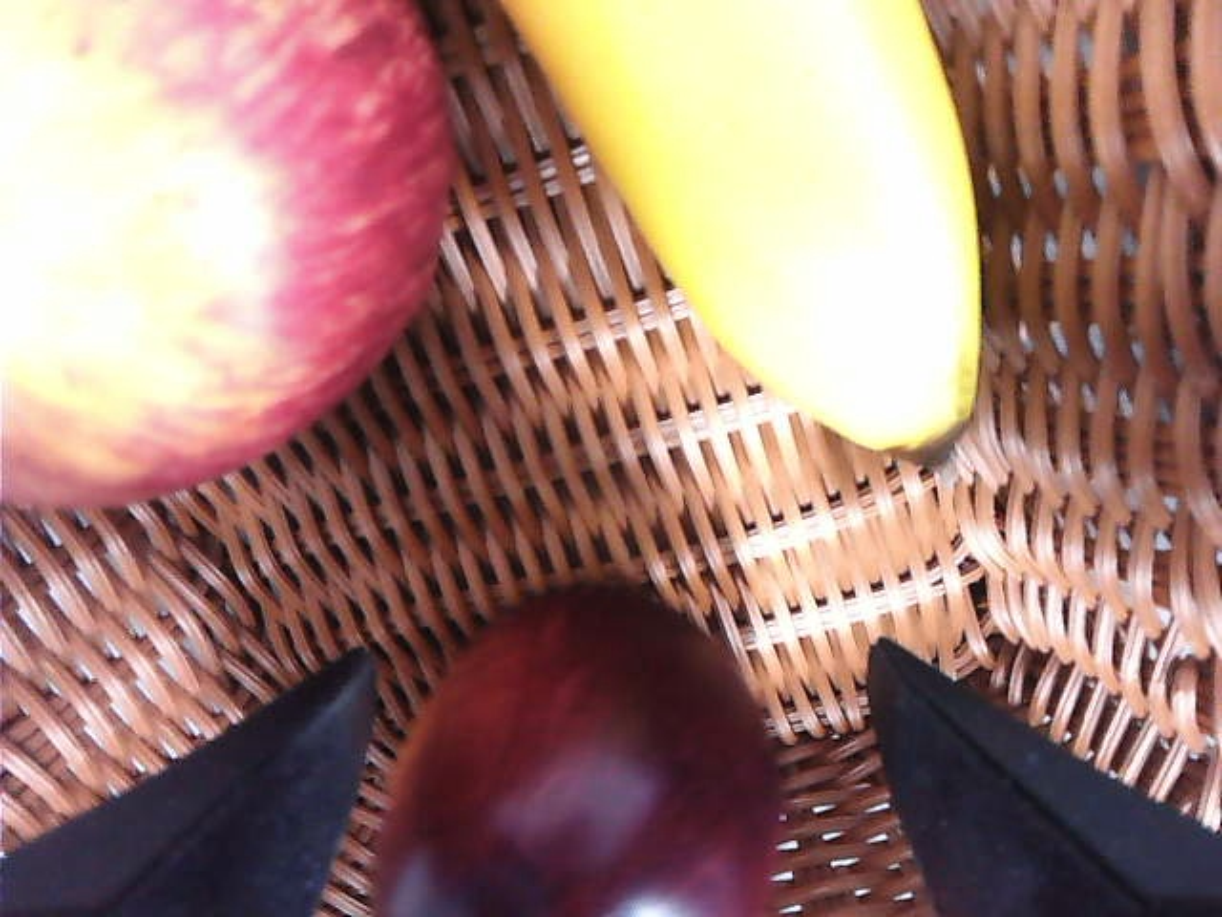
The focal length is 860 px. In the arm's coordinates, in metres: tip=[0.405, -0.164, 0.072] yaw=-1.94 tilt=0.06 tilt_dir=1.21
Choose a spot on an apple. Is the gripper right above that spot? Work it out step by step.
Apple: at (191, 232)
Going straight down, the gripper lands at: (645, 540)
Gap right in the image ≈ -0.040 m
Gap up in the image ≈ 0.063 m
Image right, in the arm's axes = (cos(yaw), sin(yaw)) = (cos(-1.94), sin(-1.94)) = (-0.361, -0.933)
Image up, in the arm's axes = (-sin(yaw), cos(yaw)) = (0.933, -0.361)
Move = gap right × image right + gap up × image up = -0.040 × (-0.361, -0.933) + 0.063 × (0.933, -0.361) = (0.073, 0.015) m
Goal = tip + move = (0.405, -0.164) + (0.073, 0.015) = (0.478, -0.149) m
Length of the move = √(0.073² + 0.015²) = 0.075 m
Lined up (within 0.02 m)? 0.075 ≥ 0.02, so no
